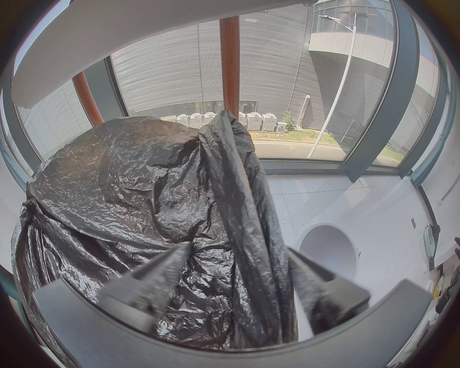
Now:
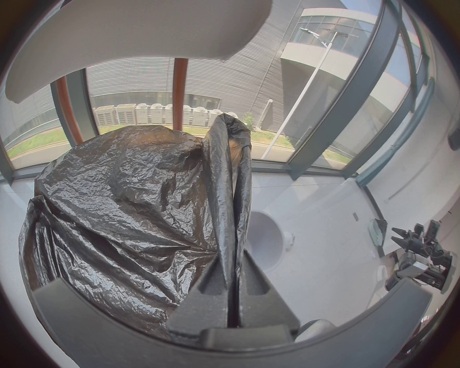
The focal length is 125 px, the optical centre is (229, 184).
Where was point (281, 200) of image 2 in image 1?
[341, 207]
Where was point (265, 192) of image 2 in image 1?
[324, 197]
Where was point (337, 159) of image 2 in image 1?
[390, 156]
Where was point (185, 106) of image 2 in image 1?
hidden
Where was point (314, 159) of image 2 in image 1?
[375, 156]
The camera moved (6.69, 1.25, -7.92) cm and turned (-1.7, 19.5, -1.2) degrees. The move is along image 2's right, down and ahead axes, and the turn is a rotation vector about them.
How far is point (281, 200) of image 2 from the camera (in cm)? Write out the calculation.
In image 1: (341, 207)
Lens distortion: too large to triangulate
Estimated depth ≈ 87.2 cm
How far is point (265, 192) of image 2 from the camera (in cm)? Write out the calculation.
In image 1: (324, 197)
Lens distortion: too large to triangulate
Estimated depth ≈ 87.2 cm
